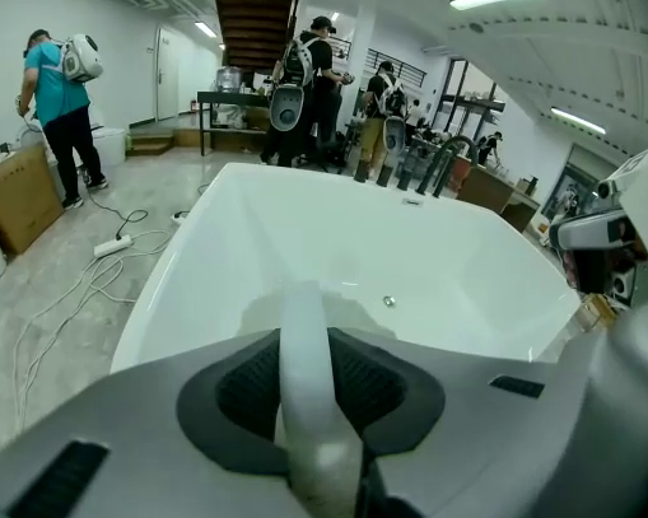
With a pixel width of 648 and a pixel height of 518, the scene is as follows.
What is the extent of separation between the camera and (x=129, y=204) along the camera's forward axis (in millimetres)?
1040

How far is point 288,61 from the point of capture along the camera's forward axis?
120.0 centimetres

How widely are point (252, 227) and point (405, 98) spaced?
93.59 inches

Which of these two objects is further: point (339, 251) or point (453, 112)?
point (453, 112)

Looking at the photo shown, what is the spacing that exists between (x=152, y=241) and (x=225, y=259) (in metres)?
0.923

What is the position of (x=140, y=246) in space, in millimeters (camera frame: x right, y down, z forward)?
(-1062, -45, 839)

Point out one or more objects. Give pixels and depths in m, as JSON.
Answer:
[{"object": "tub", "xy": [430, 255], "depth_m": 0.946}]

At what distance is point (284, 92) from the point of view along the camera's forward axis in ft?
4.496

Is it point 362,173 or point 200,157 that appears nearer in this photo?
point 362,173

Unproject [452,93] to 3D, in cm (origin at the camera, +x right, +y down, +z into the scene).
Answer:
(544.1, -643.1, 541.3)

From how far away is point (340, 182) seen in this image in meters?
0.650

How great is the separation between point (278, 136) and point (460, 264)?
7.053 feet

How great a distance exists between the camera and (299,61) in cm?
119.0

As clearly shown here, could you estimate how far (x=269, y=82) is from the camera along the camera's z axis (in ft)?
8.062

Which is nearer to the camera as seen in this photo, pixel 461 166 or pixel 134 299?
pixel 134 299

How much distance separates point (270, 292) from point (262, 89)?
3564 millimetres

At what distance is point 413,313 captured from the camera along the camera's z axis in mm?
870

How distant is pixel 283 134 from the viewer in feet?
5.939
